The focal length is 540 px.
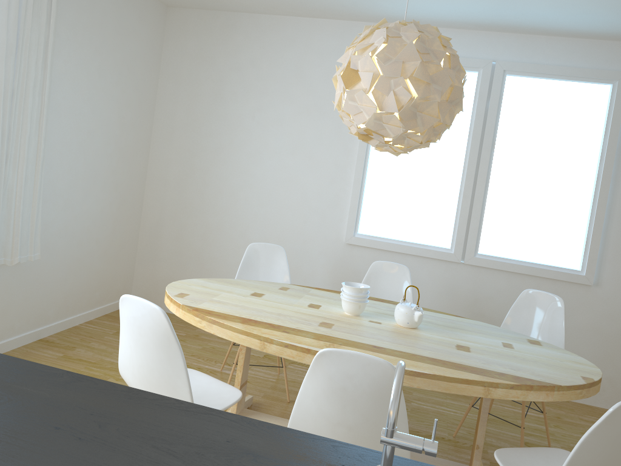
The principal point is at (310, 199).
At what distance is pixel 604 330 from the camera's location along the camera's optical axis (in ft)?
13.1

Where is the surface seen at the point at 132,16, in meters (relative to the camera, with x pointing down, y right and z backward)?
(-1.46, -1.42, -4.28)

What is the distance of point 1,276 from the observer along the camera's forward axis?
3366 mm

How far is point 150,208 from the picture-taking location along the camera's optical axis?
4848mm

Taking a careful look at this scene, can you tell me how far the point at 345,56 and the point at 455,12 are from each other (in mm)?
1653

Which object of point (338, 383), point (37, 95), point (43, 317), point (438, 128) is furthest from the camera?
point (43, 317)

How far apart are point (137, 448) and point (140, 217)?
13.7 ft

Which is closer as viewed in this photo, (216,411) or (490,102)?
(216,411)

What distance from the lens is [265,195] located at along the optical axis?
15.1 feet

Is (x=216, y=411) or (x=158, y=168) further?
(x=158, y=168)

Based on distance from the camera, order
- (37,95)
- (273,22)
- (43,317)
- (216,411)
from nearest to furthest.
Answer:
1. (216,411)
2. (37,95)
3. (43,317)
4. (273,22)

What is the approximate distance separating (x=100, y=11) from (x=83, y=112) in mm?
746

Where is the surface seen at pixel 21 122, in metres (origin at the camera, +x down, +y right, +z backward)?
(-0.46, -1.74, -3.23)

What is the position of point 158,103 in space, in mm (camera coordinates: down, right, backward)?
(-856, -1361, -4808)

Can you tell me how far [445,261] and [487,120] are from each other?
115 cm

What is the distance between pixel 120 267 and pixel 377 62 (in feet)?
10.6

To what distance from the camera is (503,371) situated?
2.26 meters

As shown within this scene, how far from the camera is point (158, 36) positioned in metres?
4.70

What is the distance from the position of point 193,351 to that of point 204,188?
1436mm

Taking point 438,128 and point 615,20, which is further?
point 615,20

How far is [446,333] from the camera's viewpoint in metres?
2.72

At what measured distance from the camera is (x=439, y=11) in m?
3.84

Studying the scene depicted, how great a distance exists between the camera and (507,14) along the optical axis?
3.70m
